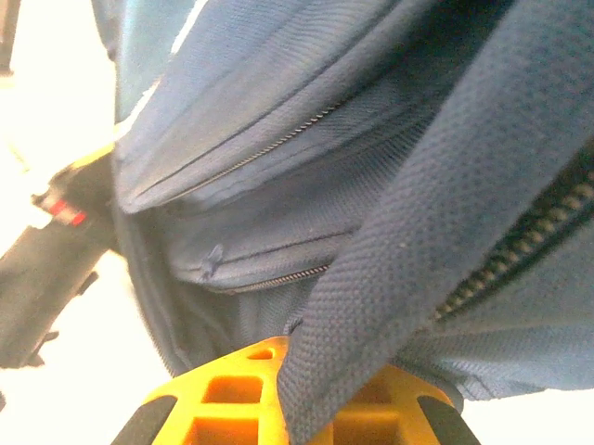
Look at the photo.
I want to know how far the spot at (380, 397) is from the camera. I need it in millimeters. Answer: 65 millimeters
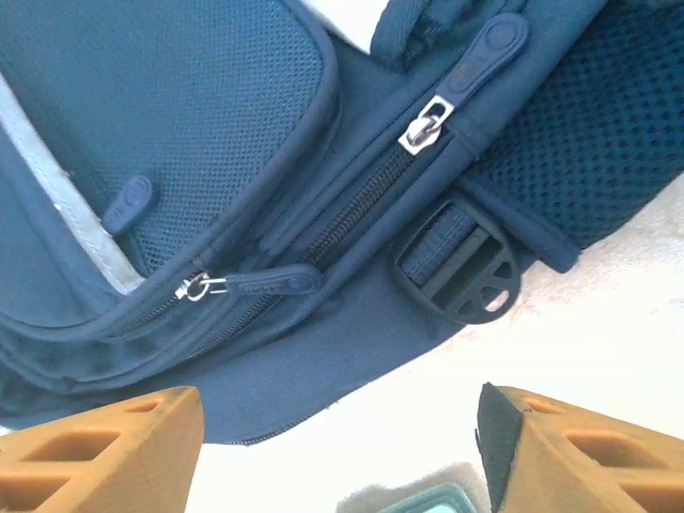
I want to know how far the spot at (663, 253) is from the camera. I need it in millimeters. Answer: 135 millimeters
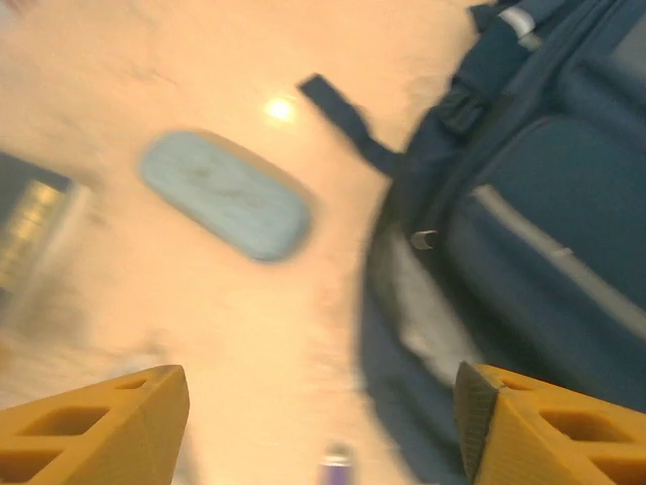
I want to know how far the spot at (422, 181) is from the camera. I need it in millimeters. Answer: 272 millimeters
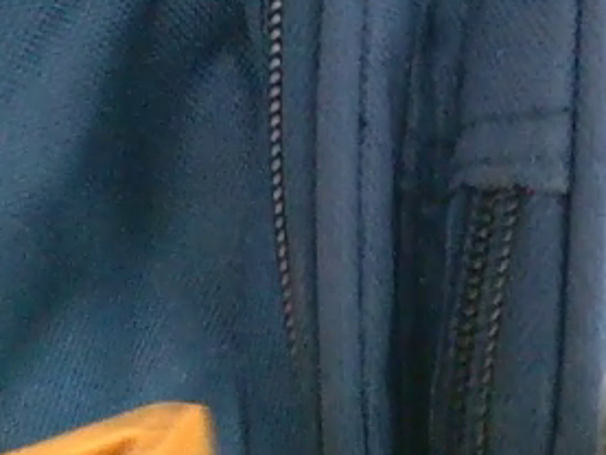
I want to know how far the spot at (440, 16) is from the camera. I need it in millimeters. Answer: 92 millimeters
